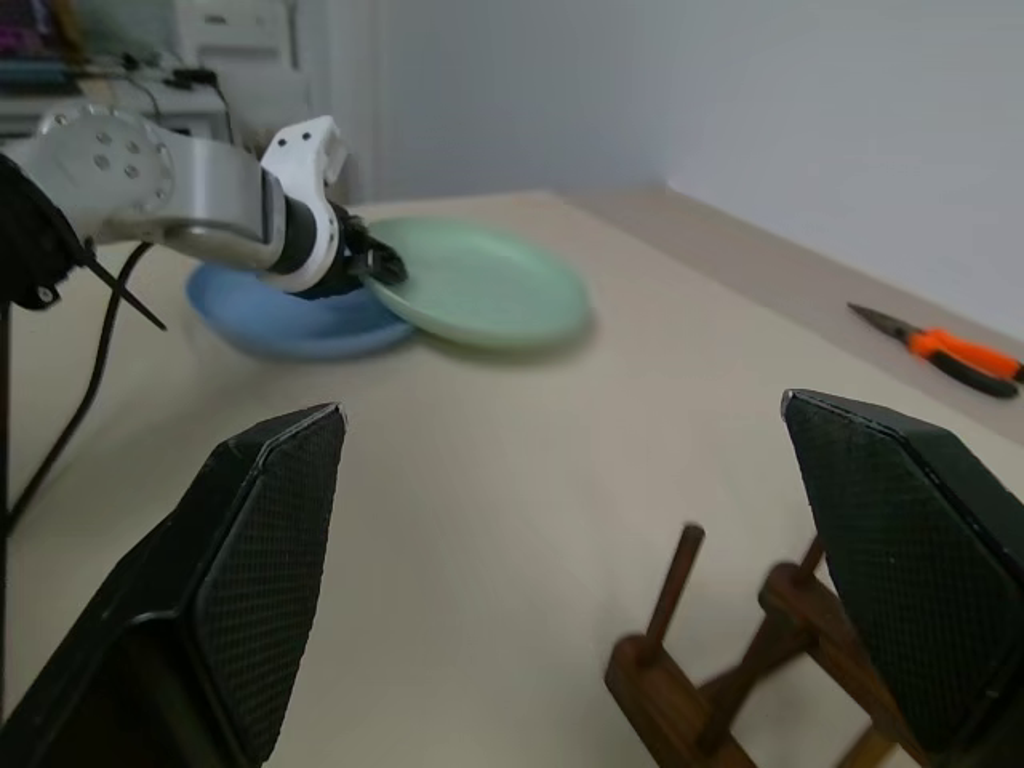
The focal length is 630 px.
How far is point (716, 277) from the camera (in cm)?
63.1
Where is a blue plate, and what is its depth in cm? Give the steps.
Position in the image: (264, 320)
Edge pixels: (191, 303), (405, 337)
Size in pixels = √((405 - 191)² + (337 - 303)²) = 217 px
Real size ≈ 15.7 cm
Distance from the camera = focal length · real size / size in pixels = 630 · 15.7 / 217 = 45.6 cm
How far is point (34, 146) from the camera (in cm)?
25.3
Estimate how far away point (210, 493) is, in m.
0.068
